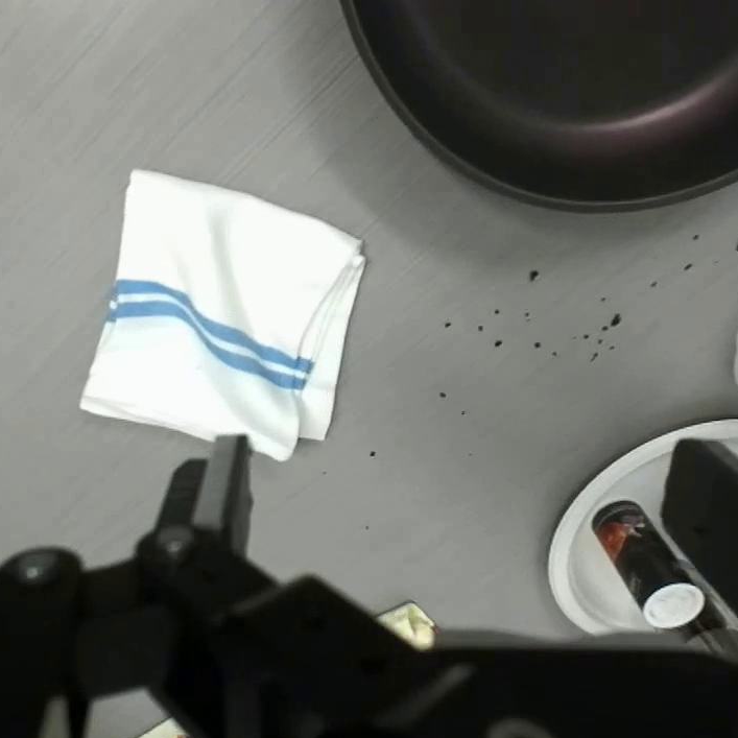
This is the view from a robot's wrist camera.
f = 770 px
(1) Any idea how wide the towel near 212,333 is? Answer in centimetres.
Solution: roughly 15.0 centimetres
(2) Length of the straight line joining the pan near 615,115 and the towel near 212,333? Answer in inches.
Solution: roughly 10.4 inches
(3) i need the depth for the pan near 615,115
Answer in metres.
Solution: roughly 0.433 metres
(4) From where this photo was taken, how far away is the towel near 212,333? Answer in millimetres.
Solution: roughly 462 millimetres
